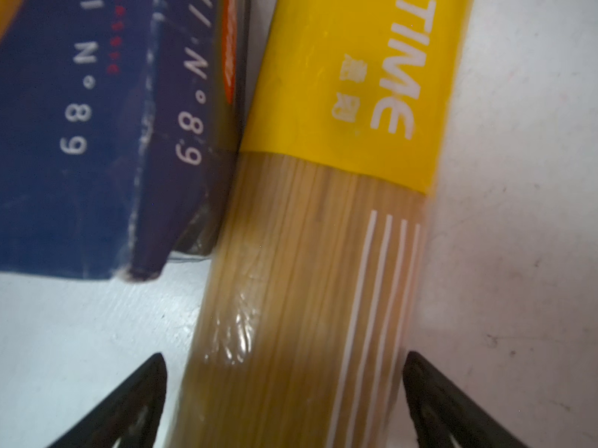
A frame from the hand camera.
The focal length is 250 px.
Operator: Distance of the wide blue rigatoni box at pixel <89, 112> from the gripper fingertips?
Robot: 0.093 m
